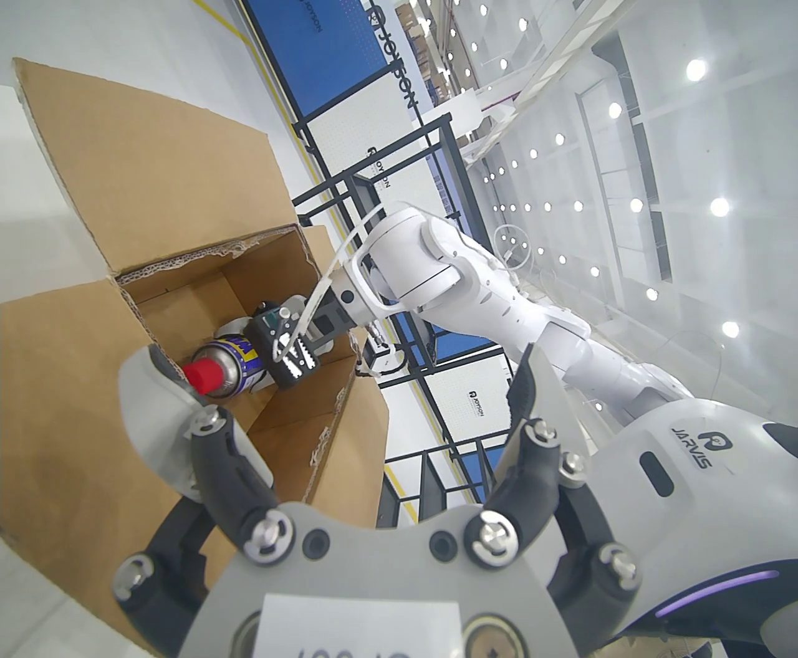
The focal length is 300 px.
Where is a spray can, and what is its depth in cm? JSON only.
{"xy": [225, 366], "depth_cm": 30.2}
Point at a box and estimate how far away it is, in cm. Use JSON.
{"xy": [178, 192], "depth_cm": 21.8}
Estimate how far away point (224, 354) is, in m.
0.305
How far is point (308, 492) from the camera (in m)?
0.272
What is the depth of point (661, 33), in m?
2.796
